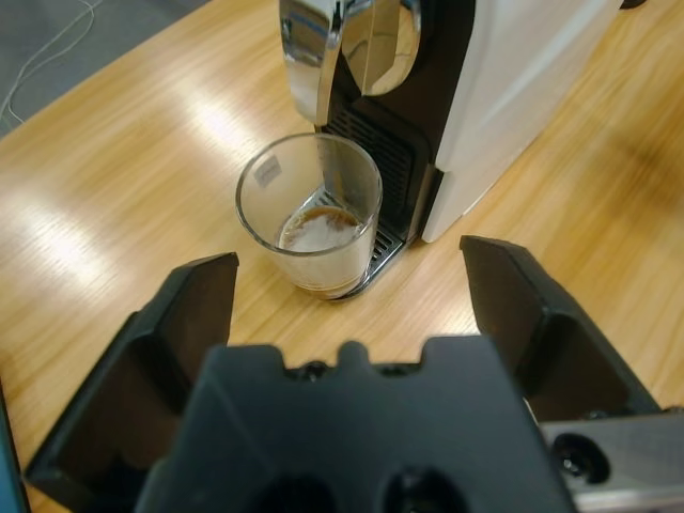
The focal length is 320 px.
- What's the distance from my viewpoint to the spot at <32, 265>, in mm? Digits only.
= 267
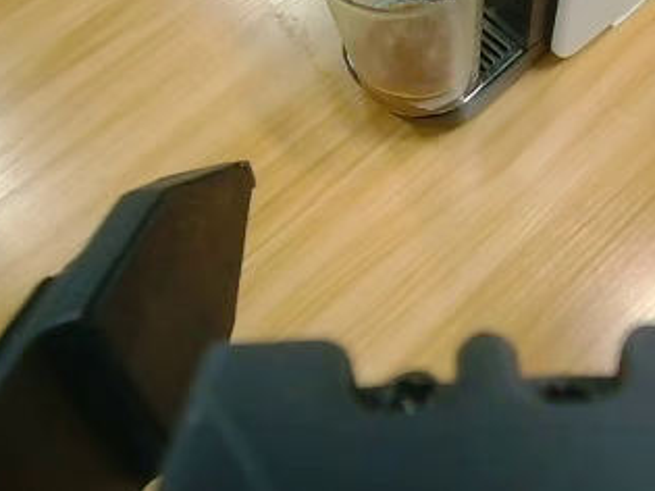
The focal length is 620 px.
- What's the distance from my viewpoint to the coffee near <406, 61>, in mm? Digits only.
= 271
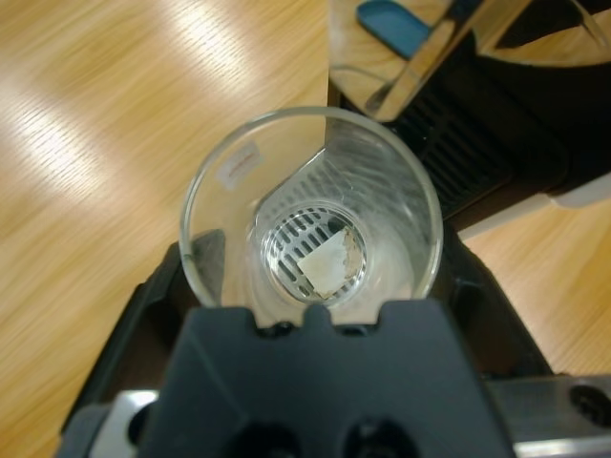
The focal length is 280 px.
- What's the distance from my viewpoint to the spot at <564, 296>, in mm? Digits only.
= 178
